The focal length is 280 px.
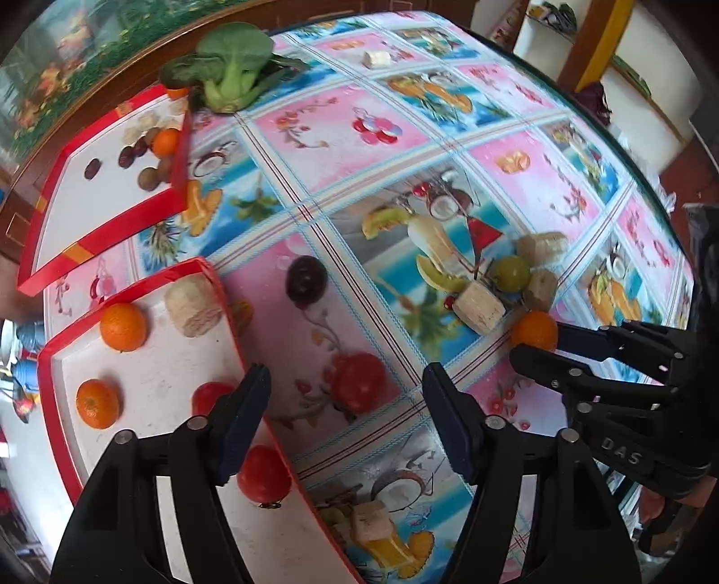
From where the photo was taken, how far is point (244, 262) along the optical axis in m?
0.182

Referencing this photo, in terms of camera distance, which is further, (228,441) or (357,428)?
(357,428)

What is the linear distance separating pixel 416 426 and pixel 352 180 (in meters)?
0.178

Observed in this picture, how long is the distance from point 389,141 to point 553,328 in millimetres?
195

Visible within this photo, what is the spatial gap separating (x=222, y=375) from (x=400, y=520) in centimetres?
14.6

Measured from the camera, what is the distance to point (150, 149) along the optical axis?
0.214 meters

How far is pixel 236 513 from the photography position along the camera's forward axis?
0.124 m

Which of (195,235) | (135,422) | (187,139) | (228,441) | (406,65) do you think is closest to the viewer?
(228,441)

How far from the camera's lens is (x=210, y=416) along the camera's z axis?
7.6cm

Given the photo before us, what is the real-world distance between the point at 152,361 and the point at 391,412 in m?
0.162

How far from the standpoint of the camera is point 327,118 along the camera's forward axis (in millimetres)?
225

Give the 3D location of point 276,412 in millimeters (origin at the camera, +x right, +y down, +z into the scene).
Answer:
(-42, 71, 153)

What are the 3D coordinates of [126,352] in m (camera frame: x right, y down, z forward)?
(-0.162, 0.043, 0.154)

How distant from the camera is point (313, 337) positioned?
166mm

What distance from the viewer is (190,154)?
0.724ft

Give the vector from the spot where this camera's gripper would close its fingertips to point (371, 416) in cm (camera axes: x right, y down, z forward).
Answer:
(1.6, 3.7, 2.1)

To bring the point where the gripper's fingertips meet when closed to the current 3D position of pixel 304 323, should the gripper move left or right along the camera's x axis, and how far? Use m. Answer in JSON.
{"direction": "left", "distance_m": 0.025}

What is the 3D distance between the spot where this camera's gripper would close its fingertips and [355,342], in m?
0.036

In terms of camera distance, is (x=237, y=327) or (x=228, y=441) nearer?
(x=228, y=441)

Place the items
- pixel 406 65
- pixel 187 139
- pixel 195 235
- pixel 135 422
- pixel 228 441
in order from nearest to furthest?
pixel 228 441, pixel 135 422, pixel 195 235, pixel 187 139, pixel 406 65

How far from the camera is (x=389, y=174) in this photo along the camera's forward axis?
7.91 inches

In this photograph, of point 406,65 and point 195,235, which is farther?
point 406,65

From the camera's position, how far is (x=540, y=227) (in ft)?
0.618

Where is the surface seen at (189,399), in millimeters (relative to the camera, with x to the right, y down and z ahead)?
(-100, 67, 148)

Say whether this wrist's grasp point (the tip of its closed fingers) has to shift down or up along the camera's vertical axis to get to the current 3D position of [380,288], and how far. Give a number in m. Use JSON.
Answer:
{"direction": "up", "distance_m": 0.039}

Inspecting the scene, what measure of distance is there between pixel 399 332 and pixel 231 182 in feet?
0.583

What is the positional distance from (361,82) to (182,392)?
0.342 meters
